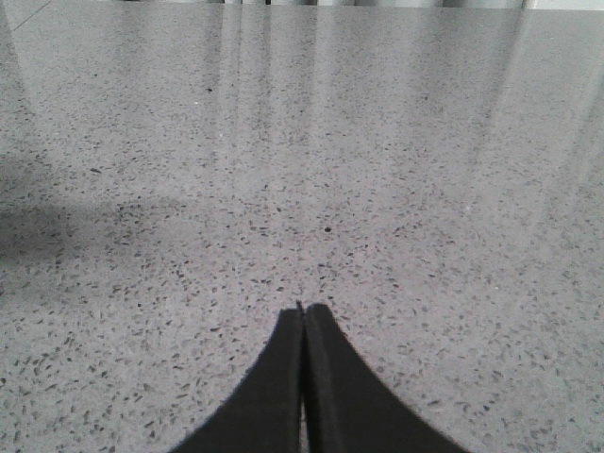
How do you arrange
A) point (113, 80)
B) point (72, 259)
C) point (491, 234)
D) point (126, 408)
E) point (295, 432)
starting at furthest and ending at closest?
point (113, 80) → point (491, 234) → point (72, 259) → point (126, 408) → point (295, 432)

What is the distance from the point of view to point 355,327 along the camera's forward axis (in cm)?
17.2

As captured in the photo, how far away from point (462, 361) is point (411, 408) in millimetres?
28

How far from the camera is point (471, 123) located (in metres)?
0.31

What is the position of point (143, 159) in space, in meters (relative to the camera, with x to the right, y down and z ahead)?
(-0.090, -0.031, 0.257)

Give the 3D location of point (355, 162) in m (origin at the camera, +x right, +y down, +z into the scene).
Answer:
(0.028, -0.031, 0.265)

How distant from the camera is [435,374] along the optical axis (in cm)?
15.8

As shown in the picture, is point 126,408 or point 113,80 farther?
point 113,80

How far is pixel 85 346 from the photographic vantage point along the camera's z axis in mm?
160

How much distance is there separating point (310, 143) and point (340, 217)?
0.07m

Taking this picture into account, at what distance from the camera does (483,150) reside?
28.3 cm

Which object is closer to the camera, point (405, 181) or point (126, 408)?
point (126, 408)

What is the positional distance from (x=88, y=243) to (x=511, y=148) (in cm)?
24.3

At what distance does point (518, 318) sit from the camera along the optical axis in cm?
17.9

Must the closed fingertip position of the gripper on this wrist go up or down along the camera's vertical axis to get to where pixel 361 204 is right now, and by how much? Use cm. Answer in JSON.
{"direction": "up", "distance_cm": 3.8}

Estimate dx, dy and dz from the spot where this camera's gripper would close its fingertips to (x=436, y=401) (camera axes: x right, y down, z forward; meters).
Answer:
(0.041, 0.028, 0.033)

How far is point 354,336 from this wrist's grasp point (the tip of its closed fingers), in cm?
5.5

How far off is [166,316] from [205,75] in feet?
0.79

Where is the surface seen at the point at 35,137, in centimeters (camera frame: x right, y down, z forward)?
(-15.7, -4.6, 27.1)

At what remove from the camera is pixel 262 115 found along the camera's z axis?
30.8 cm

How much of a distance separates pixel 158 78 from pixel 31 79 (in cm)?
8.8

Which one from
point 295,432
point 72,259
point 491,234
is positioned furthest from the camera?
point 491,234

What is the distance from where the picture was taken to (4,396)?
144 millimetres

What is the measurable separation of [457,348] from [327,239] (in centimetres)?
7.3

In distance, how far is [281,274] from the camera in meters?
0.19

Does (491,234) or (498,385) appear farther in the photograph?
(491,234)

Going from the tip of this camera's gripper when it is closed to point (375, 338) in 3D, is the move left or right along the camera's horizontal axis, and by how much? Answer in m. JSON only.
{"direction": "right", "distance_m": 0.024}
